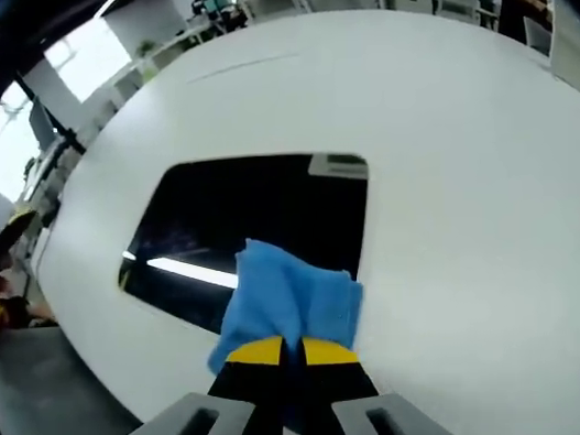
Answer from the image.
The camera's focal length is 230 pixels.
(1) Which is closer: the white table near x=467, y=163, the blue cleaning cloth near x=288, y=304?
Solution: The blue cleaning cloth.
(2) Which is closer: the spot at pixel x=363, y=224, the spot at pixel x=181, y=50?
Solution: The spot at pixel x=363, y=224.
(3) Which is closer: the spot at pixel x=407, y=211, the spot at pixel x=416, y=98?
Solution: The spot at pixel x=407, y=211.
